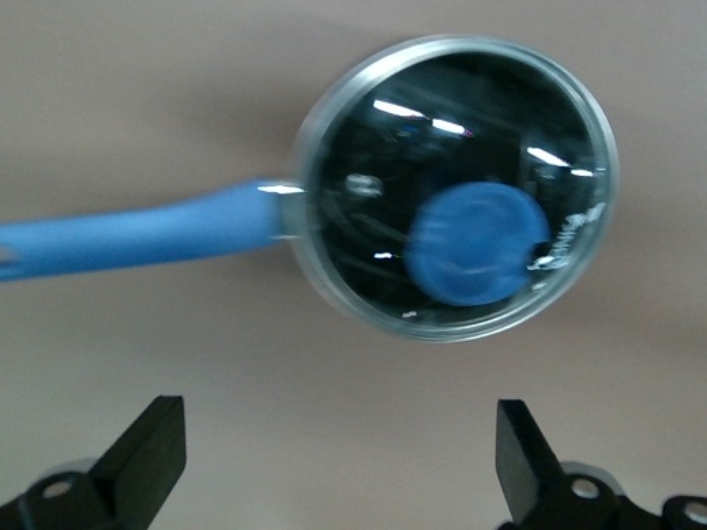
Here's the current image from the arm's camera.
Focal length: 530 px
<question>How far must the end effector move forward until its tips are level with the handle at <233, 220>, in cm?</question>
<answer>That'd be 10.9 cm.</answer>
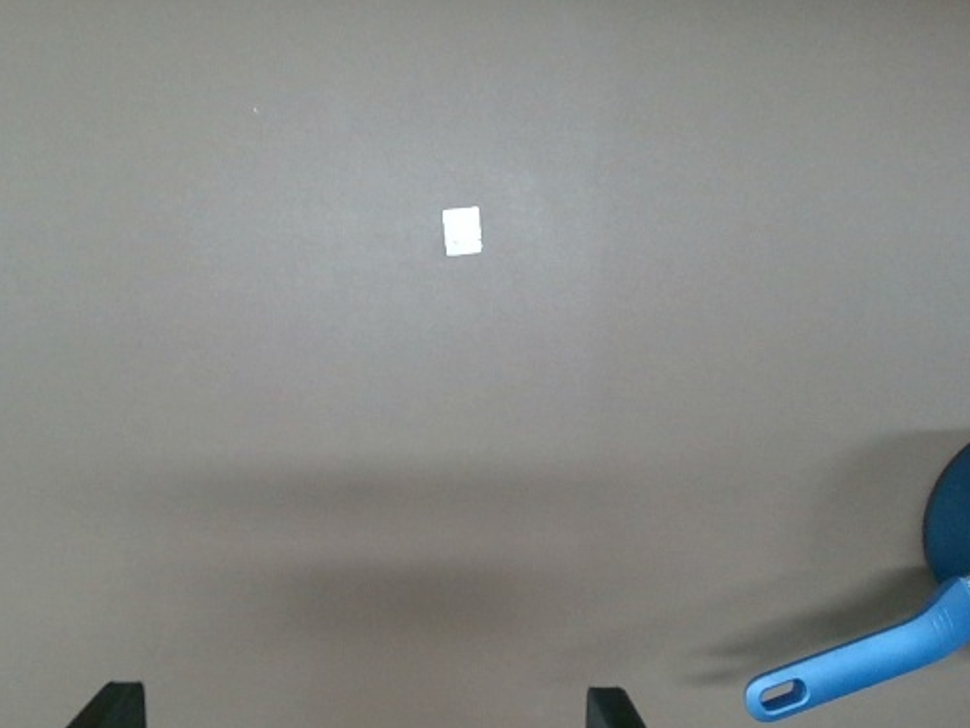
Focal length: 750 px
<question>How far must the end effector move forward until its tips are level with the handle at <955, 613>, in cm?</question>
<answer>That'd be 27.9 cm.</answer>
